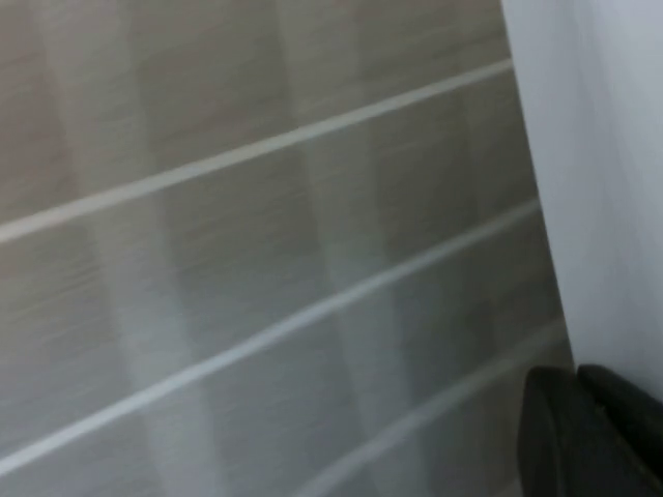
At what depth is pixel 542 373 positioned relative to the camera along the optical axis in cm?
10.8

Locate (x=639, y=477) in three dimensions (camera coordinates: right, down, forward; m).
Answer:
(0.037, 0.026, 0.075)

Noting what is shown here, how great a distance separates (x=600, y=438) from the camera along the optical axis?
8.4cm

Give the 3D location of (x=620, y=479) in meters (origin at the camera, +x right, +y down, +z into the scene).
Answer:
(0.035, 0.026, 0.075)

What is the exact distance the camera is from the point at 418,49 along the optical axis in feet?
0.66

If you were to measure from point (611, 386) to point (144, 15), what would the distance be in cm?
13.4

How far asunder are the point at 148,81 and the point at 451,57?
0.10m

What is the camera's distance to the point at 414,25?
0.653 feet

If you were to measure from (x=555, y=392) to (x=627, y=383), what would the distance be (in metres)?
0.01

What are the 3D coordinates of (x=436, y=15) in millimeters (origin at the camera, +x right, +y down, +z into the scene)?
(35, -78, 204)

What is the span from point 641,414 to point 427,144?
12.6cm

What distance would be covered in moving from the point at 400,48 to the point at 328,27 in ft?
0.09

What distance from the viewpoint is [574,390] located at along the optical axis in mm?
99

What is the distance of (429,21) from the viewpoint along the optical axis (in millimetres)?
202

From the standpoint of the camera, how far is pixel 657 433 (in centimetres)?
8.6

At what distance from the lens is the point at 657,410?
0.09 metres

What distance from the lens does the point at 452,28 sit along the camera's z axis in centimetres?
20.7
